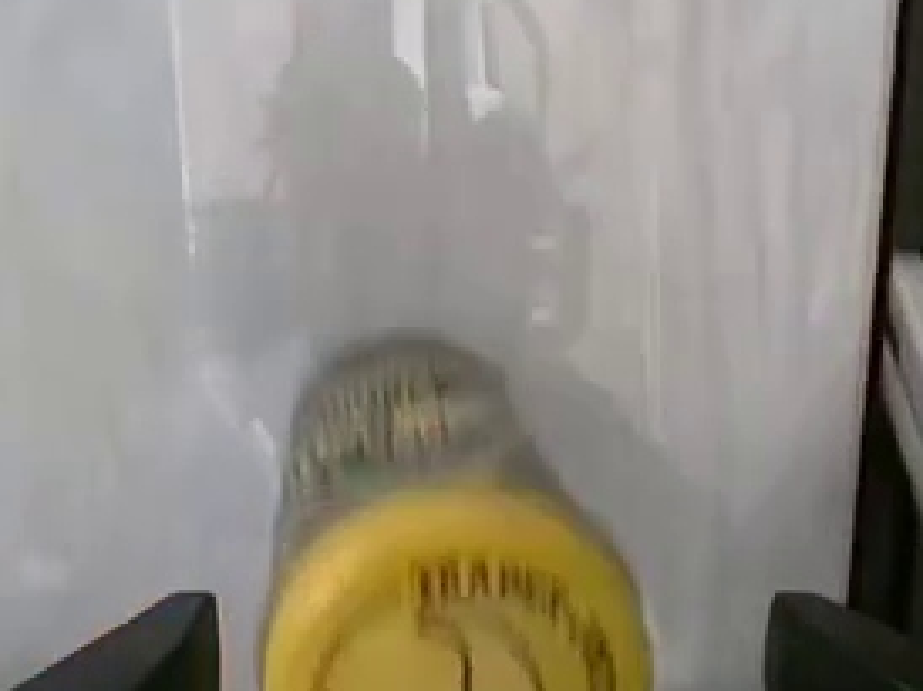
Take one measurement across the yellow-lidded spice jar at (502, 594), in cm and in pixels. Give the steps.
Physical size ≈ 4.4 cm
Endpoints: (271, 594), (638, 594)
Size in the image = 638 − 271 = 367 px
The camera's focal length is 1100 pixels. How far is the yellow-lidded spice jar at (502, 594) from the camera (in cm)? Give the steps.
Depth = focal length × physical size / size in the image = 1100 × 4.4 / 367 = 13.2 cm
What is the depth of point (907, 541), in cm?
24.9
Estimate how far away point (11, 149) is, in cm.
21.5
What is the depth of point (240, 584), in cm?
24.4
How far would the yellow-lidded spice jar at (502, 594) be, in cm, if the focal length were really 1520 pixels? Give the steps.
Depth = focal length × physical size / size in the image = 1520 × 4.4 / 367 = 18.2 cm
